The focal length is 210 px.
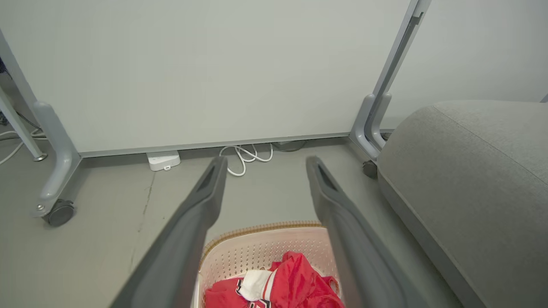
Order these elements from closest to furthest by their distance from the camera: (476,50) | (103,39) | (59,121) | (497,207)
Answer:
(497,207)
(103,39)
(59,121)
(476,50)

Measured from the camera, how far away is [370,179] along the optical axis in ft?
2.436

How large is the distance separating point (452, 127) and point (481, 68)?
2.074 feet

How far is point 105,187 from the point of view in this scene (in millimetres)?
601

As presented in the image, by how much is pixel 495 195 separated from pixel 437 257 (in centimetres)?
19.4

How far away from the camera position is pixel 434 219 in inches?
17.35

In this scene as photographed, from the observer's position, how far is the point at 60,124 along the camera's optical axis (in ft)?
1.727

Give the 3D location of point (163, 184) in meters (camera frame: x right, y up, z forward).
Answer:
(-0.332, -0.113, 0.634)

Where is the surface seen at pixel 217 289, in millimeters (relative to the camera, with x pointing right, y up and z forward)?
(-90, -235, 337)

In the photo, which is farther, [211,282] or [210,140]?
[210,140]

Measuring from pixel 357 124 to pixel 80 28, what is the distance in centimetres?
84.0

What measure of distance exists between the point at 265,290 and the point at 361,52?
0.648 meters

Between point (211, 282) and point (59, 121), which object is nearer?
point (211, 282)

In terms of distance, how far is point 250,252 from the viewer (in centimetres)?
41.5

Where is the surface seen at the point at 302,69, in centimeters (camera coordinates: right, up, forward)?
(8.8, 22.4, 60.3)

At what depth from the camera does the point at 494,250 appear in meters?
0.329

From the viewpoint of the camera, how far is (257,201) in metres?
0.619

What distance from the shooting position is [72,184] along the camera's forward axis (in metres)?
0.596

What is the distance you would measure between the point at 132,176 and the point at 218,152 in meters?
0.277

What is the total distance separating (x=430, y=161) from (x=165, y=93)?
0.661 m

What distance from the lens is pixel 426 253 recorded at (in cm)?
48.3

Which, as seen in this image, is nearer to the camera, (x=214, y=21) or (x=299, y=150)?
(x=214, y=21)

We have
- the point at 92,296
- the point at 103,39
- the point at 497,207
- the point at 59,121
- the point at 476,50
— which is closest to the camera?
the point at 497,207
